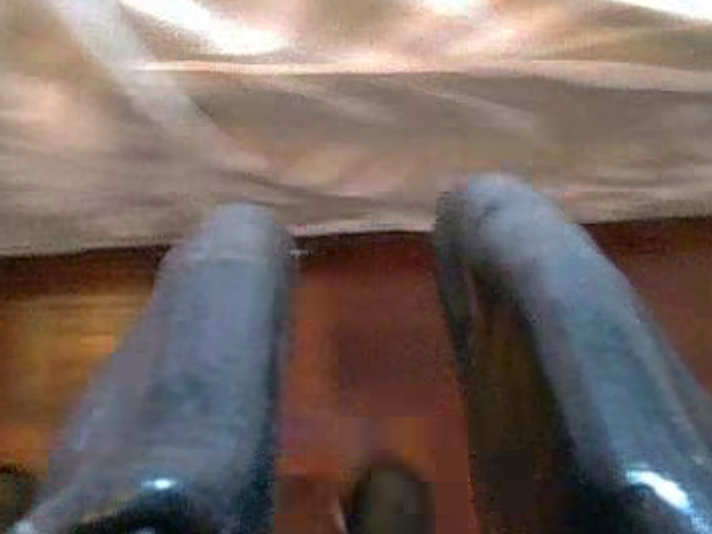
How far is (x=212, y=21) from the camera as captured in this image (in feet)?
1.151

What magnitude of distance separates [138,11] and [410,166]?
0.669ft

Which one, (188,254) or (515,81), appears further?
(515,81)

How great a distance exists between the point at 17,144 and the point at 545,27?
0.264m

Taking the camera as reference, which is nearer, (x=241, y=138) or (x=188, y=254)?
(x=188, y=254)

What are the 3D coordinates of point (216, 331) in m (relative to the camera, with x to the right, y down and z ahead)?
(-0.011, 0.005, 0.065)

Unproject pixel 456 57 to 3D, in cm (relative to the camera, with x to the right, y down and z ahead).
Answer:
(4.8, -10.1, 39.2)

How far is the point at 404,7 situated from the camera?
0.357 meters

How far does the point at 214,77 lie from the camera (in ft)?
1.237

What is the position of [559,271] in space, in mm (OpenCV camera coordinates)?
(18, 0, 72)

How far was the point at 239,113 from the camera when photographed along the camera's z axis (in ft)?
1.331

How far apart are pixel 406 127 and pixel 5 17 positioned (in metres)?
0.211

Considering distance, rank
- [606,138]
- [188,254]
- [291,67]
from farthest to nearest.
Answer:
[606,138] > [291,67] > [188,254]

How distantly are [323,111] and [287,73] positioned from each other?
0.042 m

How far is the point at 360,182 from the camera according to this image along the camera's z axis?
19.83 inches

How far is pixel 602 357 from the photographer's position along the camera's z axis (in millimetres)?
64

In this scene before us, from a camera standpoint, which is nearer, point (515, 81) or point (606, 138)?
point (515, 81)

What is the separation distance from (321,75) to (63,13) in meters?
0.119

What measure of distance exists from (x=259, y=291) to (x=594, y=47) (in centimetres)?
36.7

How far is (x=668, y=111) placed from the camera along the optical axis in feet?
1.567

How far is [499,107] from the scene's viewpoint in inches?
17.51

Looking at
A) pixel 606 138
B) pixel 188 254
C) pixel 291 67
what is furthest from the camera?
pixel 606 138

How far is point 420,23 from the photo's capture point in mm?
365
